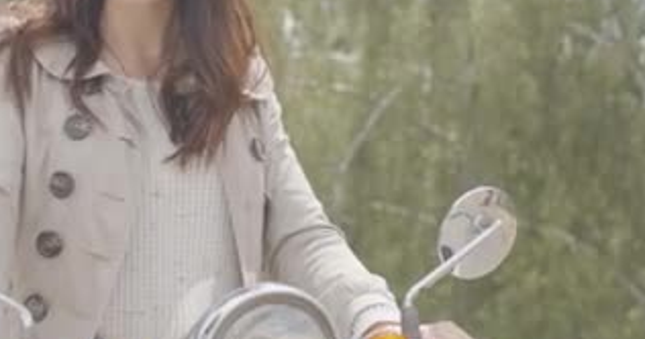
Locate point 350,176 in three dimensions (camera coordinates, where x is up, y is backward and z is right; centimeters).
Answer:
(-6, -2397, 24)

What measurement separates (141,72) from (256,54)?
0.17 m

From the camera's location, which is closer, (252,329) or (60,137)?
(252,329)

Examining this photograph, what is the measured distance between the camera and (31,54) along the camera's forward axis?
10.8ft

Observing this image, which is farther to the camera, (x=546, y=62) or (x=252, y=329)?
(x=546, y=62)

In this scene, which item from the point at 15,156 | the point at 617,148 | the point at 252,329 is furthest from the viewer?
the point at 617,148

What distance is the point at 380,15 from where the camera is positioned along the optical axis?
2437 centimetres

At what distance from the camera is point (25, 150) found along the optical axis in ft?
10.6

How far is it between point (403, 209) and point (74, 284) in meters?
20.7

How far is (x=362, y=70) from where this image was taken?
24.6m

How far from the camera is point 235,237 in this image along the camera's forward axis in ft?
10.8

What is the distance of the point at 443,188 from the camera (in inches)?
936

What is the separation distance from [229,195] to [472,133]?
19987mm

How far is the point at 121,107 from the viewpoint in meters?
3.29

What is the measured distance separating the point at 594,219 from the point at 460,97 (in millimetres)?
1583

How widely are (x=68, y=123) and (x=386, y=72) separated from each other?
21.1 meters

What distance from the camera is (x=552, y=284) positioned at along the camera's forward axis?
22975mm

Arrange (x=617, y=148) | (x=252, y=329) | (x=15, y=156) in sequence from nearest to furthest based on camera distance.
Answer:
1. (x=252, y=329)
2. (x=15, y=156)
3. (x=617, y=148)

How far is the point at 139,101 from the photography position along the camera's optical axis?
331 centimetres

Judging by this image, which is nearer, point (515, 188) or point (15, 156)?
point (15, 156)

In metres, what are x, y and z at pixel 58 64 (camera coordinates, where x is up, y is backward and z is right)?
(0.13, -3.28, -0.32)

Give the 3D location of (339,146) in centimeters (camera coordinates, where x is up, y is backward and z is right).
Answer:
(21, -2410, 16)

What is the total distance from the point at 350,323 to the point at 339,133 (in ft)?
68.6
